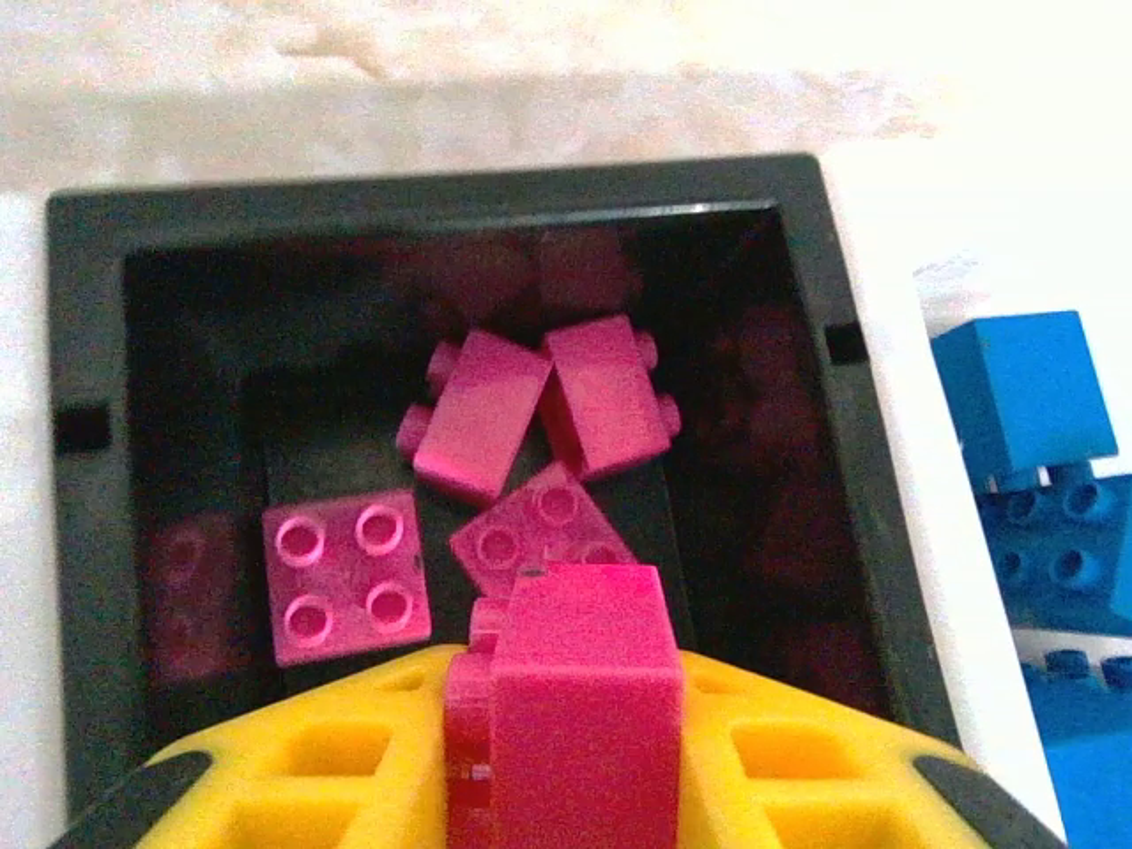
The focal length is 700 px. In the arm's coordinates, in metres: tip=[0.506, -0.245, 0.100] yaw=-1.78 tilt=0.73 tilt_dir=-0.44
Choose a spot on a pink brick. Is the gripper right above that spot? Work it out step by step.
Pink brick: pixel (573, 708)
Going straight down, the gripper lands at: (560, 684)
Gap right in the image ≈ -0.005 m
Gap up in the image ≈ 0.001 m
Image right, in the arm's axes = (cos(yaw), sin(yaw)) = (cos(-1.78), sin(-1.78)) = (-0.208, -0.978)
Image up, in the arm's axes = (-sin(yaw), cos(yaw)) = (0.978, -0.208)
Move = gap right × image right + gap up × image up = -0.005 × (-0.208, -0.978) + 0.001 × (0.978, -0.208) = (0.002, 0.005) m
New position = tip + move = (0.506, -0.245) + (0.002, 0.005) = (0.508, -0.240) m
Length of the move = √(0.002² + 0.005²) = 0.005 m
Lined up (within 0.02 m)? 0.005 < 0.02, so yes
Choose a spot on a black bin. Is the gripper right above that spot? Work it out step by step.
Black bin: pixel (441, 206)
Going straight down, the gripper lands at: (560, 684)
Gap right in the image ≈ -0.019 m
Gap up in the image ≈ 0.070 m
Image right, in the arm's axes = (cos(yaw), sin(yaw)) = (cos(-1.78), sin(-1.78)) = (-0.208, -0.978)
Image up, in the arm's axes = (-sin(yaw), cos(yaw)) = (0.978, -0.208)
Move = gap right × image right + gap up × image up = -0.019 × (-0.208, -0.978) + 0.070 × (0.978, -0.208) = (0.072, 0.004) m
New position = tip + move = (0.506, -0.245) + (0.072, 0.004) = (0.578, -0.241) m
Length of the move = √(0.072² + 0.004²) = 0.072 m
Lined up (within 0.02 m)? 0.072 ≥ 0.02, so no
